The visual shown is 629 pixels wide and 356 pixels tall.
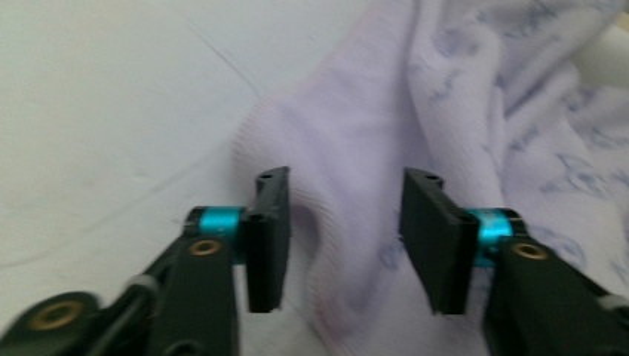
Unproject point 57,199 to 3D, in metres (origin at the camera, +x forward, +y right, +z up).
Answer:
(0.133, -0.107, -0.009)

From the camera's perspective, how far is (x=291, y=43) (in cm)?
20.9

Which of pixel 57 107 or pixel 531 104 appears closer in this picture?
pixel 57 107

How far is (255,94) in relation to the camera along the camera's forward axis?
0.181 metres

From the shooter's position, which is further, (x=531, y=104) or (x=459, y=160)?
(x=531, y=104)

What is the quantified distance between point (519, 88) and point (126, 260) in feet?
0.763

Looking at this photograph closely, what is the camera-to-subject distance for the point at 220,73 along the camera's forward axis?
0.185m

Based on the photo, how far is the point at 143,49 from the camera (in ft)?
0.605

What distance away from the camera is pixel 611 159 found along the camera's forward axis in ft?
0.654

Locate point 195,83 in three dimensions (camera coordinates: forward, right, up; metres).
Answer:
(0.177, -0.066, 0.052)

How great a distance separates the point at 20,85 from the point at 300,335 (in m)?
0.180

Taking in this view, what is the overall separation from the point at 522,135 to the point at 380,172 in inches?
3.76

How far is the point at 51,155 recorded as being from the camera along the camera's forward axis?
5.60 inches

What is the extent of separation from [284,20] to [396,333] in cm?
20.3

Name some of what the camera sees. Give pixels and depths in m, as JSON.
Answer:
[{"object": "towel", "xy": [349, 223], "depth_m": 0.133}]

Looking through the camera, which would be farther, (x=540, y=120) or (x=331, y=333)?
(x=540, y=120)

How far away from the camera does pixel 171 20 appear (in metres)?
0.202

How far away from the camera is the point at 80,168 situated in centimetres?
14.1
